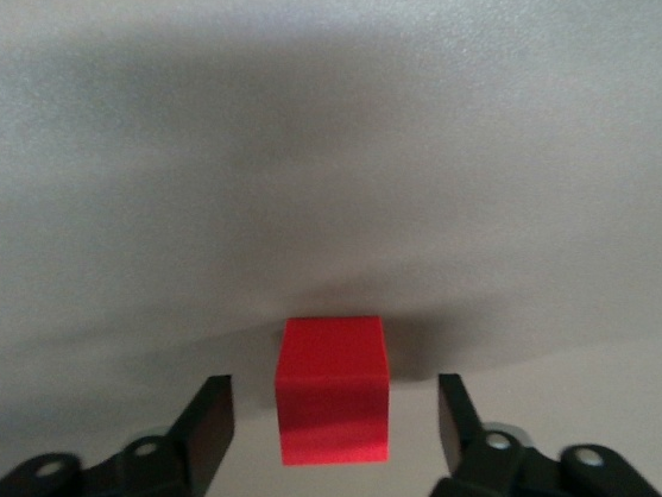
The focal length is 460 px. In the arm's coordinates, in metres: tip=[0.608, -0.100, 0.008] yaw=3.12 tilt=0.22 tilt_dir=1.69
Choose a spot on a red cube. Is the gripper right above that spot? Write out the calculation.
Red cube: at (333, 389)
Going straight down, the gripper lands at: (334, 391)
Offset right in the image ~ 0.001 m
Offset up in the image ~ 0.016 m
Image right, in the arm's axes = (cos(yaw), sin(yaw)) = (cos(3.12), sin(3.12)) = (-1.000, 0.022)
Image up, in the arm's axes = (-sin(yaw), cos(yaw)) = (-0.022, -1.000)
Move = offset right * image right + offset up * image up = 0.001 * (-1.000, 0.022) + 0.016 * (-0.022, -1.000) = (-0.001, -0.016) m
New position = tip + move = (0.608, -0.100) + (-0.001, -0.016) = (0.607, -0.116) m
Length of the move = sqrt((-0.001)**2 + (-0.016)**2) = 0.016 m
Lined up (within 0.02 m)? 0.016 < 0.02, so yes
